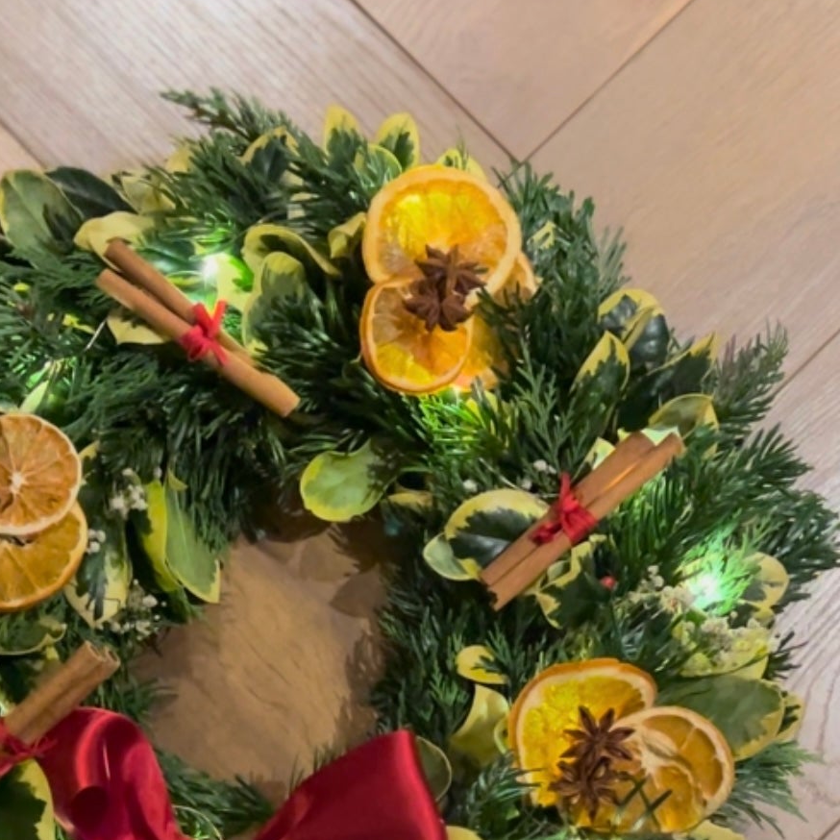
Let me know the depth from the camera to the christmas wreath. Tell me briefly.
The depth is 66.7 centimeters.
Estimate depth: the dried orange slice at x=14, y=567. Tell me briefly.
It's roughly 63.5 centimeters from the lens.
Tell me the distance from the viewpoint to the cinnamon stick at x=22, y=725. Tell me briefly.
The camera is 62.0 centimeters from the cinnamon stick at x=22, y=725.
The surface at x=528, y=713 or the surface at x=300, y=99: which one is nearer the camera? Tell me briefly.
I'd say the surface at x=528, y=713.
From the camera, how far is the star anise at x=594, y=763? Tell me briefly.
I'd estimate 62.2 centimeters.
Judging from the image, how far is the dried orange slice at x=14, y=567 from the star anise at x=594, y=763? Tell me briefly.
About 22.9 centimeters, straight-line.
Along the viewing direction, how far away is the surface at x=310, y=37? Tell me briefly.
About 73.5 centimeters from the camera.
